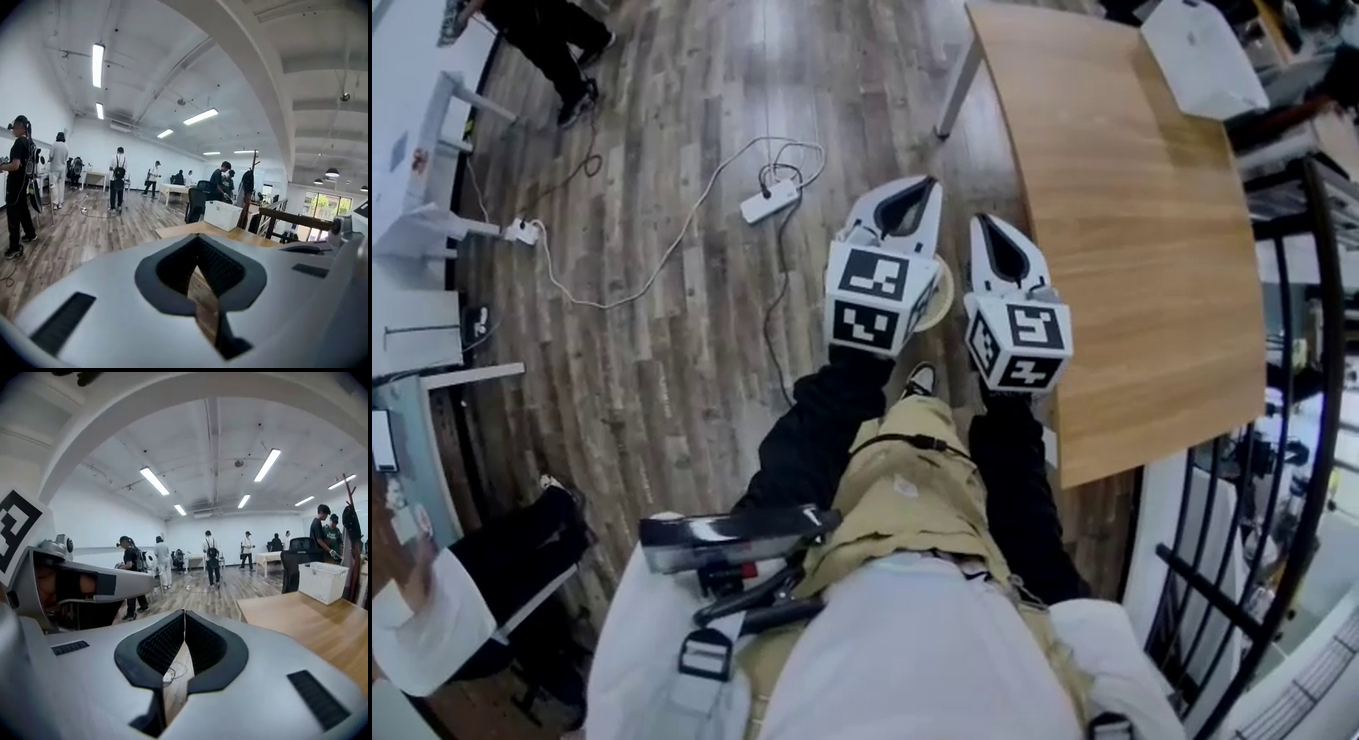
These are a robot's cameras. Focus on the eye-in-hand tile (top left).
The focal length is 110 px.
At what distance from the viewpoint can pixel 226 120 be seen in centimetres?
380.2

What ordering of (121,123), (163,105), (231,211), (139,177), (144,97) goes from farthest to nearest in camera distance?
(139,177) > (121,123) > (163,105) > (144,97) > (231,211)

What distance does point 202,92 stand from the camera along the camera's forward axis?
8.614 feet

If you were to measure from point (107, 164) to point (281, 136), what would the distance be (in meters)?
6.294

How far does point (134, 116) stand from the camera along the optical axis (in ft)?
13.747

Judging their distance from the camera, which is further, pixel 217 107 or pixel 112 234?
pixel 217 107

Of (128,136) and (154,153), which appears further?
(154,153)

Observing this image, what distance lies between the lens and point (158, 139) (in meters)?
5.815

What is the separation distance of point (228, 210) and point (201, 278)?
67.0cm

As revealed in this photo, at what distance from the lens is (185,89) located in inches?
102.45

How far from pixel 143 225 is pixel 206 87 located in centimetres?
394.9

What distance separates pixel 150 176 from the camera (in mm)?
4855

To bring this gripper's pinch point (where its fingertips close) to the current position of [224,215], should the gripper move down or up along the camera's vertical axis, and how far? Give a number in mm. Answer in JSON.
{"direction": "down", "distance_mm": 255}

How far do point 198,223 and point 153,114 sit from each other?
4.801m

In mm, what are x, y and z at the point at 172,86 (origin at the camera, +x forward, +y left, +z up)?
(2498, 418, 2821)

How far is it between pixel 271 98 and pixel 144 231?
2898 millimetres

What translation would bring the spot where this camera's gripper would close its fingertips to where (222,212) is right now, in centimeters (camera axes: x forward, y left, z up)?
(89.2, -35.1, -23.0)

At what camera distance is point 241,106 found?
2.810m

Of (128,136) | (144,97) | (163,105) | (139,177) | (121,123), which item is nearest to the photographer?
(144,97)

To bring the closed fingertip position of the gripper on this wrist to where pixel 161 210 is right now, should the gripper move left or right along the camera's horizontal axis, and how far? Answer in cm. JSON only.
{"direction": "left", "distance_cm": 79.3}

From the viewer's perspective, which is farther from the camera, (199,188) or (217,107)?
(217,107)

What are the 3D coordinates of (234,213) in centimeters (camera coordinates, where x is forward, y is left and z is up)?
(93.8, -46.7, -28.6)

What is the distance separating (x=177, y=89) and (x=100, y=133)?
156.76 inches

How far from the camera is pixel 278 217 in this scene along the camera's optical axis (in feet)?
2.721

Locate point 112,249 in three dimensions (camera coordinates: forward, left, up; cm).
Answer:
(133.5, 105.8, -95.6)

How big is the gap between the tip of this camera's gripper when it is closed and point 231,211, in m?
0.954

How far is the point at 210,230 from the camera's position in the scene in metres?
0.937
